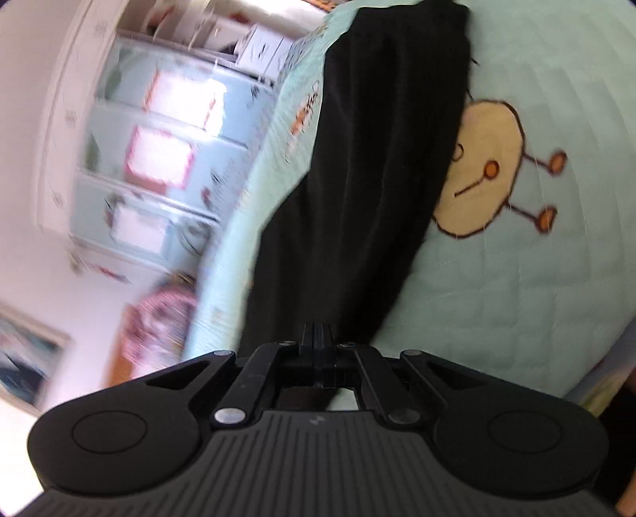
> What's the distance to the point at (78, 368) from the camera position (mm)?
1488 mm.
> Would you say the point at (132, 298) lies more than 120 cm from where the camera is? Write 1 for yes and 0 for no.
1
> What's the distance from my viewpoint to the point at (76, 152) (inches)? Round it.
Roughly 77 in.
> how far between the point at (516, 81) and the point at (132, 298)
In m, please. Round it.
Best guess: 2.85 m.
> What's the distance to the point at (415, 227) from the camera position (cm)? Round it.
Looks like 15 cm.
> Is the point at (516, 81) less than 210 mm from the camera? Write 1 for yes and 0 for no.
1
